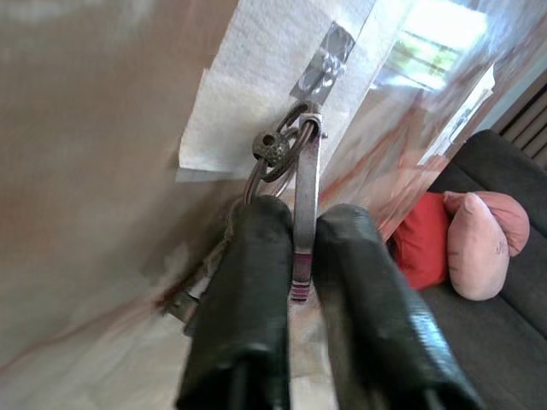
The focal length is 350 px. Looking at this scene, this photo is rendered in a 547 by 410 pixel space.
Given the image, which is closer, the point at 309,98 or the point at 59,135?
the point at 59,135

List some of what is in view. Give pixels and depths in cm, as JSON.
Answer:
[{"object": "metal hook", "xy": [305, 188], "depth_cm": 9.2}, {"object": "flat purple-edged clip", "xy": [303, 214], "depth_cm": 8.9}, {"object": "small bead", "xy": [267, 148], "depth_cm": 10.4}]

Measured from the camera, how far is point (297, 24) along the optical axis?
98 mm

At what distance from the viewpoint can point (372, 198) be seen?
31.3cm

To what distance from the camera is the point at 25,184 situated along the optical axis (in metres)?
0.075

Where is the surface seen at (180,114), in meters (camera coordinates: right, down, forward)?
(-0.025, -0.023, 0.090)

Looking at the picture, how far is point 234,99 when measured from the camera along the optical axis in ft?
0.327

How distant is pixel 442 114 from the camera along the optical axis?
30.7 cm

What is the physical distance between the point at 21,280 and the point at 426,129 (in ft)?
0.971

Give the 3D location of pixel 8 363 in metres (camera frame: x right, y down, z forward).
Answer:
(-0.083, 0.050, 0.107)

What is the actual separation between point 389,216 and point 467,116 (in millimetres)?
149

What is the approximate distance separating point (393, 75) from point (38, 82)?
0.496 feet

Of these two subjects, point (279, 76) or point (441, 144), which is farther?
point (441, 144)

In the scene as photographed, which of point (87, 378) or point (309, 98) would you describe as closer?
point (309, 98)

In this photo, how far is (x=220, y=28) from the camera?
0.082 m

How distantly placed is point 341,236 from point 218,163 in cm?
5.0

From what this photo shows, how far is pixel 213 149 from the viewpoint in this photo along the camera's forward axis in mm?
106

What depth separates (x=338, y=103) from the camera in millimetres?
145
